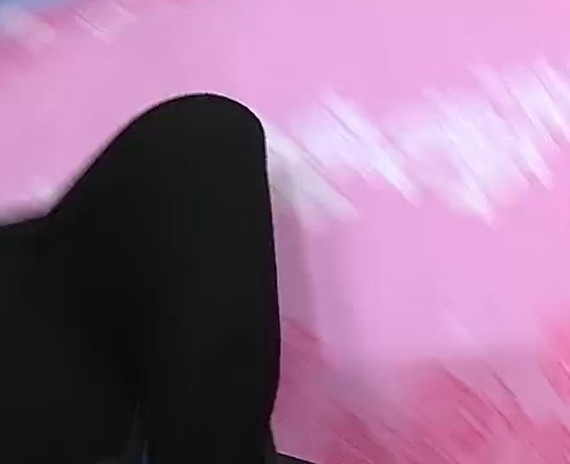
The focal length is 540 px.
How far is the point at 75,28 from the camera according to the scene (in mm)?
391

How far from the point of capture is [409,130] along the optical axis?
9.96 inches

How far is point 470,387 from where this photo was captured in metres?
0.177

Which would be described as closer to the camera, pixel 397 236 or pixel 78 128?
pixel 397 236

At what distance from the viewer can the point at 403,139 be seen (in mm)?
251

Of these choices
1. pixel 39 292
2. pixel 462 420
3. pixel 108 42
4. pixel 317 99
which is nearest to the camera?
pixel 462 420

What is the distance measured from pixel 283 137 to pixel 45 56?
9.29 inches

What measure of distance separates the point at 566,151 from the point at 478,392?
0.130 meters

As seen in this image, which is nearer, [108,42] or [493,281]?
[493,281]

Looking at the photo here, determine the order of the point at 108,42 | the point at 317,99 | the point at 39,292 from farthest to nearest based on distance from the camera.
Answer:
the point at 108,42 → the point at 317,99 → the point at 39,292

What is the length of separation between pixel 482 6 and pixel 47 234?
293 mm

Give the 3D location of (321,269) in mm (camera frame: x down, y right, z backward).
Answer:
(15, 14, -211)

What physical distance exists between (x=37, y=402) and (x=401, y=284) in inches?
5.78

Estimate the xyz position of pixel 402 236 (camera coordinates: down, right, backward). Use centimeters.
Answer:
(0.1, 4.8, -21.6)

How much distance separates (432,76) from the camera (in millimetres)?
277

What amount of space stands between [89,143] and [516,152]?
9.31 inches

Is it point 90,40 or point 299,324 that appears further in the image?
point 90,40

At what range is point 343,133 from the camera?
26.1 centimetres

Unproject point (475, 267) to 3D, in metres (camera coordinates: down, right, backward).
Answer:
(0.012, 0.076, -0.204)

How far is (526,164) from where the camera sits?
0.759 feet

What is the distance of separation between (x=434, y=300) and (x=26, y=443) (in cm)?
16.3

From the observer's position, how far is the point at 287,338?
194 millimetres

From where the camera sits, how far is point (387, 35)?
30.6cm
